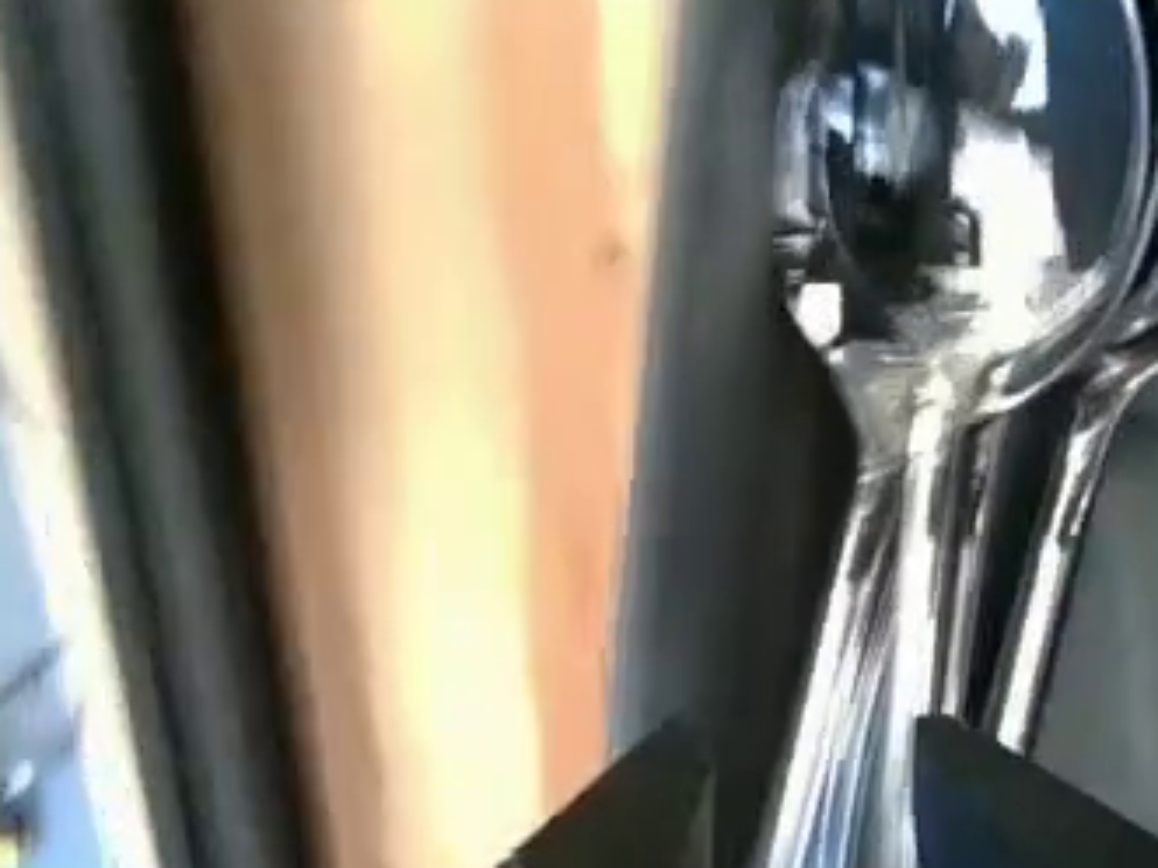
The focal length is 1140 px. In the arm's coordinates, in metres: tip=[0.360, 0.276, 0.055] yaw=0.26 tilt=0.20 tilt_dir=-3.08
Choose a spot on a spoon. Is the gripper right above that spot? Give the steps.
Spoon: at (876, 621)
Going straight down, the gripper lands at: (863, 630)
Offset right in the image ≈ 0.001 m
Offset up in the image ≈ 0.001 m
Image right, in the arm's axes = (cos(yaw), sin(yaw)) = (cos(0.26), sin(0.26)) = (0.966, 0.257)
Image up, in the arm's axes = (-sin(yaw), cos(yaw)) = (-0.257, 0.966)
Move = offset right × image right + offset up × image up = 0.001 × (0.966, 0.257) + 0.001 × (-0.257, 0.966) = (0.001, 0.001) m
Goal = tip + move = (0.360, 0.276) + (0.001, 0.001) = (0.361, 0.277) m
Distance to move = √(0.001² + 0.001²) = 0.001 m
Lined up (within 0.02 m)? 0.001 < 0.02, so yes
